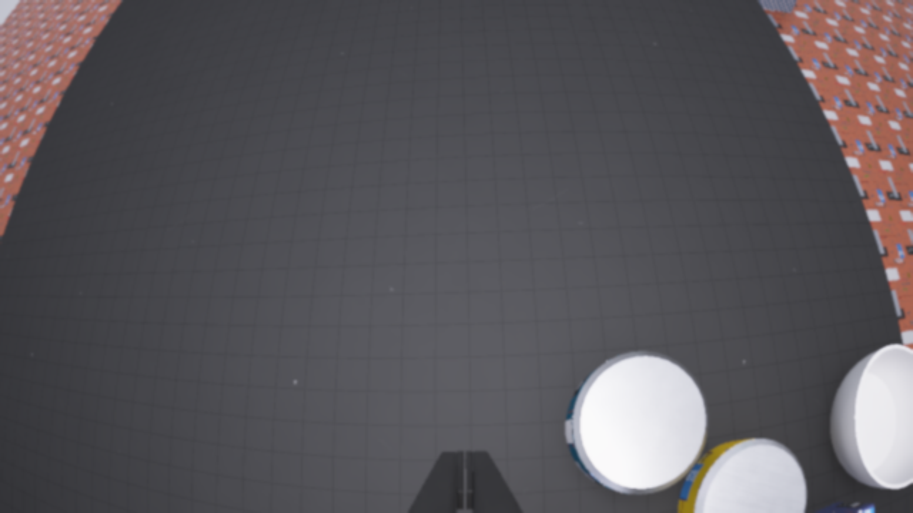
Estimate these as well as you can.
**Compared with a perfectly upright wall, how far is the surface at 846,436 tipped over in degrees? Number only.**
5

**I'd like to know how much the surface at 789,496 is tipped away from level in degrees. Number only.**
0

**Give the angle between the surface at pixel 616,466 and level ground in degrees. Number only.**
0

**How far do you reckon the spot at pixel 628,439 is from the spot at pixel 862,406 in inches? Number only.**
8.4

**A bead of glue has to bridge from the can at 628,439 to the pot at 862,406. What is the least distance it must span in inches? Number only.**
4.4

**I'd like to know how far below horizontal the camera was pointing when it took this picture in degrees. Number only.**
66

